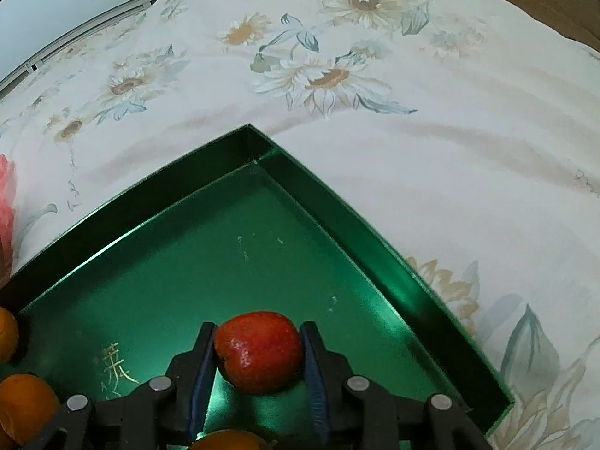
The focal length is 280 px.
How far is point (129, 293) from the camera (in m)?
0.16
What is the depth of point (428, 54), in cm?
22.0
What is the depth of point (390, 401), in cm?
6.6
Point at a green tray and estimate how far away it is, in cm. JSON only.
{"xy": [382, 251], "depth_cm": 12.0}
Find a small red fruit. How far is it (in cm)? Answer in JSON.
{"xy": [258, 351], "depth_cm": 9.7}
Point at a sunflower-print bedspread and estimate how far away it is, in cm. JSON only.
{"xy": [359, 85], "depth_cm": 21.8}
